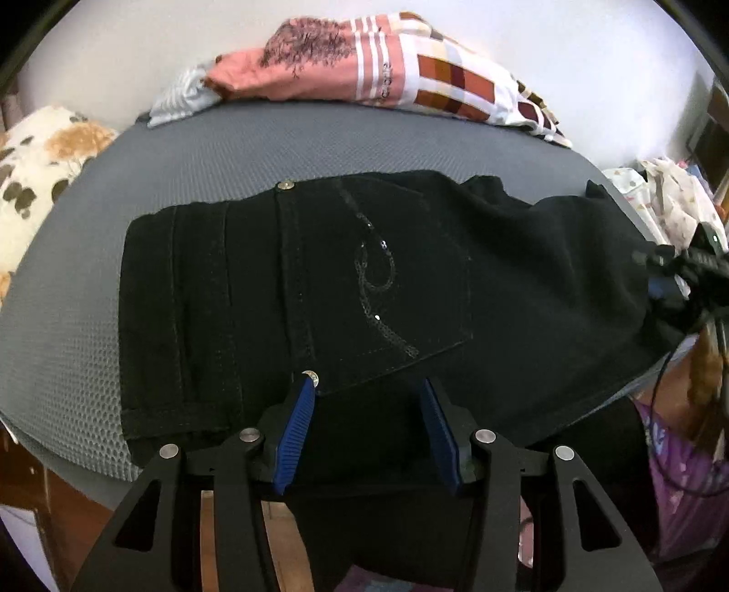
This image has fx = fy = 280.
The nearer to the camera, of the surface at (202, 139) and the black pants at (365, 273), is the black pants at (365, 273).
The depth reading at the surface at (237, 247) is 13 centimeters.
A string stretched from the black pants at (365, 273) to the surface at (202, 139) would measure 35 centimeters.
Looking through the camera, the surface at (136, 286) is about 10 centimeters away.
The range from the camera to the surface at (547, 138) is 48 centimeters.
